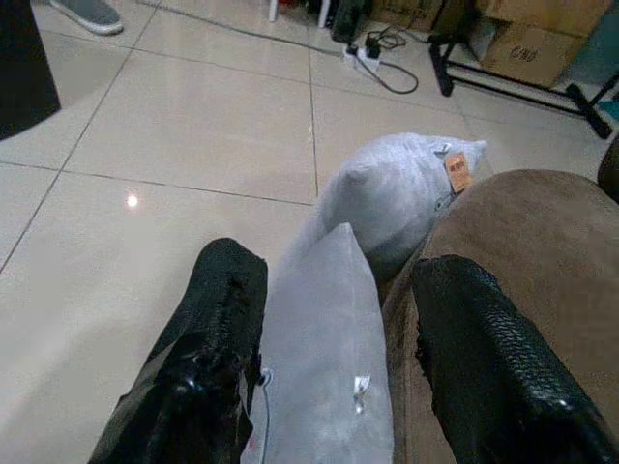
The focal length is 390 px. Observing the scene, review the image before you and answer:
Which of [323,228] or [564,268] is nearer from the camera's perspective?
[564,268]

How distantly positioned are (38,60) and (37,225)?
0.39 meters

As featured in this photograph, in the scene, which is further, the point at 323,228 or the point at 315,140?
the point at 315,140

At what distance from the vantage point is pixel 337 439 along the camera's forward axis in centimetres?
25.0

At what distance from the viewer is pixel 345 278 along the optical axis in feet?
1.18

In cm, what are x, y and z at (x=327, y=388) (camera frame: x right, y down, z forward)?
(1.1, 11.1, 27.5)

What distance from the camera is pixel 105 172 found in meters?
0.88

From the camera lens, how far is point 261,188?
36.69 inches

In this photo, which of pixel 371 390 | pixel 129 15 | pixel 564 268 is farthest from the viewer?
pixel 129 15

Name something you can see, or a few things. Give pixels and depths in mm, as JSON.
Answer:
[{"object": "grey pillow", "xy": [329, 359], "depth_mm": 292}]

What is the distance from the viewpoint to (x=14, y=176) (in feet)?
2.71

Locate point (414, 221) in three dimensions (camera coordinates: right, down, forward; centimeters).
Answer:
(12.7, -1.0, 48.6)

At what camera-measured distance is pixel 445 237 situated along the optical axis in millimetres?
411

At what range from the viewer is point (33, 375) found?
1.962 feet

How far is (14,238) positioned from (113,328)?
0.28 m

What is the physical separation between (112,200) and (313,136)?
0.55 metres

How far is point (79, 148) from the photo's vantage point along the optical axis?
90.6cm

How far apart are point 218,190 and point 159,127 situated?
26.3 centimetres
